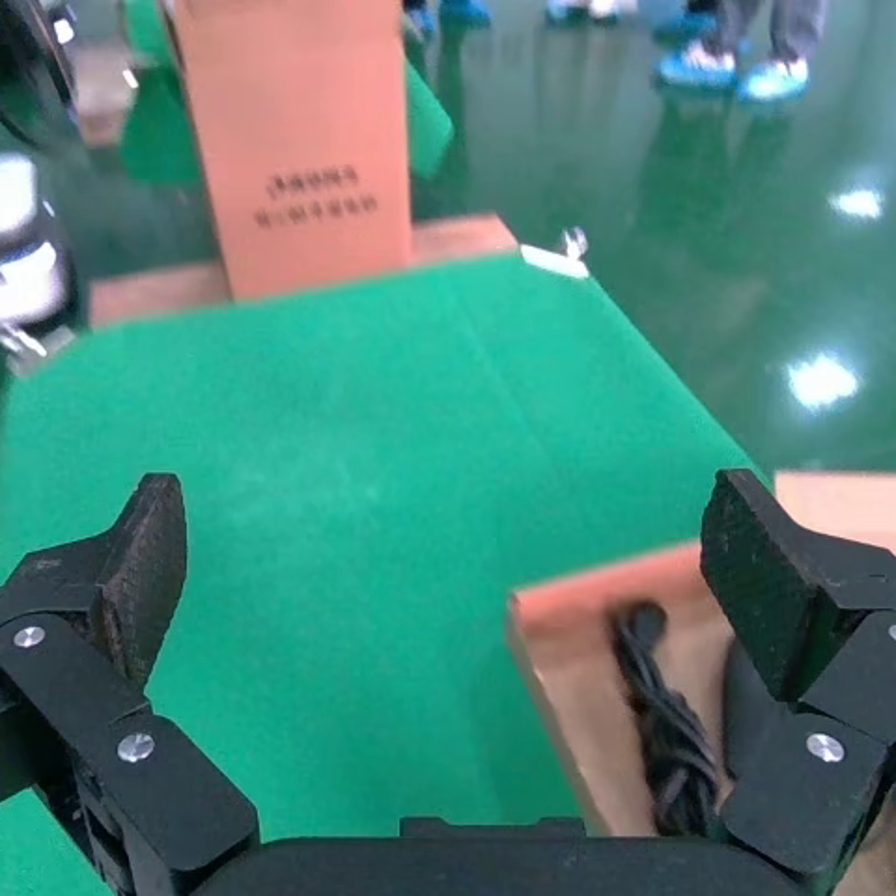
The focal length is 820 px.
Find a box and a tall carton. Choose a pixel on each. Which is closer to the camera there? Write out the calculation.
Box: at (572, 663), depth ≈ 50.7 cm
Tall carton: at (295, 140), depth ≈ 156.6 cm
Comparison: 50.7 < 156.6
Answer: box
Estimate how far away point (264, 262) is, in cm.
172.7
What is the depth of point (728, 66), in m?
3.205
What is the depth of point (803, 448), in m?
1.574
